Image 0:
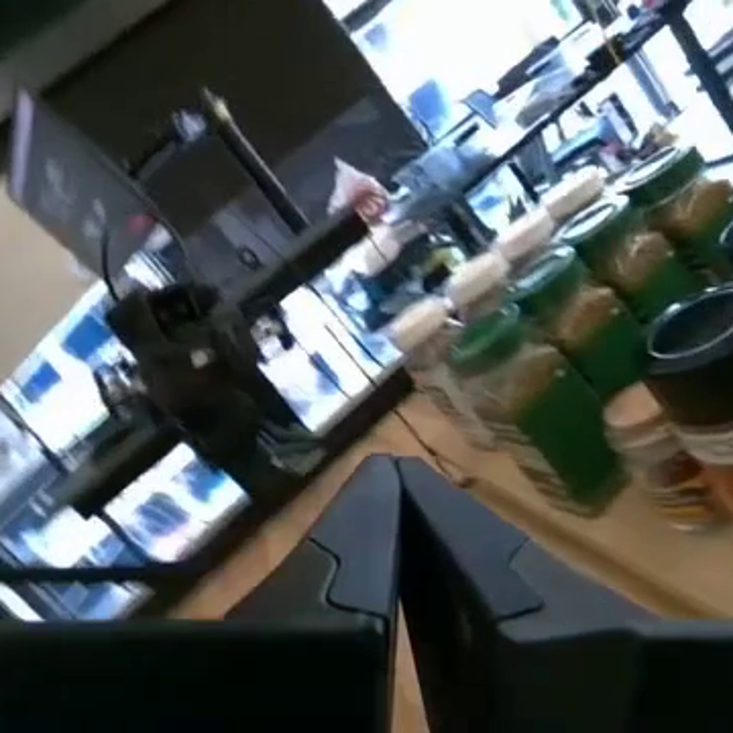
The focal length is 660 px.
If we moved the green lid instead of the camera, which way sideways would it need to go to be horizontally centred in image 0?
Left
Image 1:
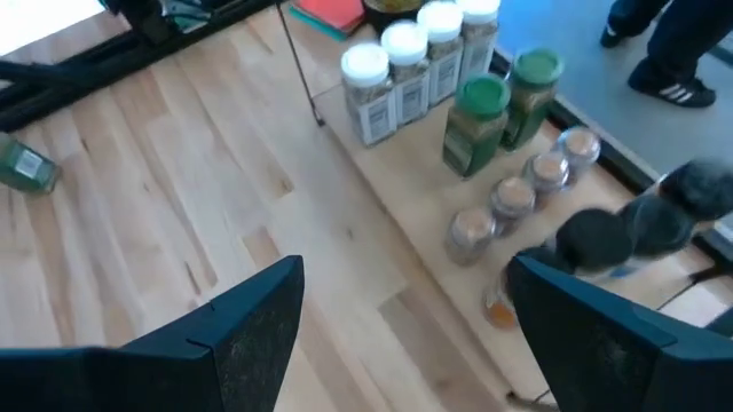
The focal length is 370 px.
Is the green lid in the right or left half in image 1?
Right
